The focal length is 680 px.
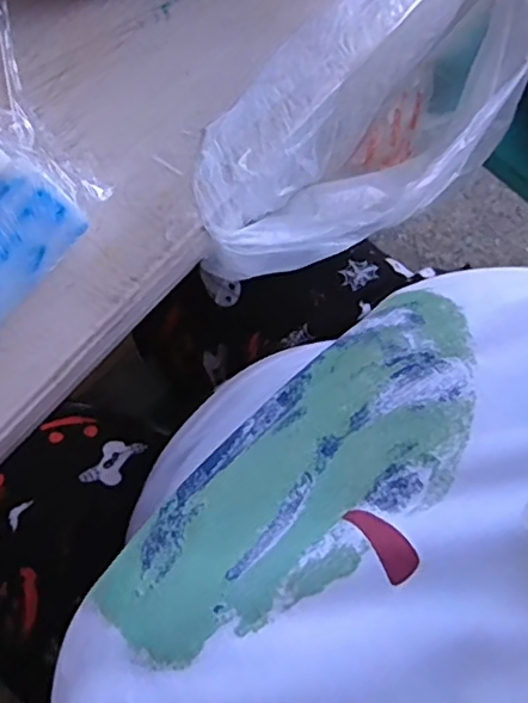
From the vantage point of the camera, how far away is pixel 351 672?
193 mm

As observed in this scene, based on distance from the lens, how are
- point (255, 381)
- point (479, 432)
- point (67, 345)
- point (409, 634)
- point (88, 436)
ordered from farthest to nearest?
point (88, 436) → point (255, 381) → point (67, 345) → point (479, 432) → point (409, 634)

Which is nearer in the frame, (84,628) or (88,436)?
(84,628)

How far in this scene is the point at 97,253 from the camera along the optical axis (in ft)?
1.15

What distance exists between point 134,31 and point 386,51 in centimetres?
15.1

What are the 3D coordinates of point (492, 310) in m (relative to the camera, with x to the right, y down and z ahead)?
(0.081, -0.016, 0.248)

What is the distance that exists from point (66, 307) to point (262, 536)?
17.5 centimetres

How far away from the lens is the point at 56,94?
36.1cm

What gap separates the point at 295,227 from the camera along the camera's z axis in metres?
0.41

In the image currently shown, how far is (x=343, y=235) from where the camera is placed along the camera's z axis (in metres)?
0.42

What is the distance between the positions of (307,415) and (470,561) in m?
0.07

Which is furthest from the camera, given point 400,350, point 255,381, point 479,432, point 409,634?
point 255,381

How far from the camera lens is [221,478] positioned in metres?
0.25

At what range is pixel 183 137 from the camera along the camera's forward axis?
36.3 centimetres

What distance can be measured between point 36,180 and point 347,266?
9.86 inches

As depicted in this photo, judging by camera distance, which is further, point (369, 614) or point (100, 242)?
point (100, 242)

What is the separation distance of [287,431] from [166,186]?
171 millimetres

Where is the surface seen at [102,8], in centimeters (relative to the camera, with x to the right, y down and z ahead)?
(-9.5, -20.3, 37.5)

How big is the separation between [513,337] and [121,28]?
281 millimetres

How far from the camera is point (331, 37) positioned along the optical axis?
0.38 metres

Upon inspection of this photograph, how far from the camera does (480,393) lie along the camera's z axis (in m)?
0.23

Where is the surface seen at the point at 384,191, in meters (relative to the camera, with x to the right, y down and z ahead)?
(0.083, -0.112, 0.469)

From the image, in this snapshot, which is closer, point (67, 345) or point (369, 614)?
point (369, 614)
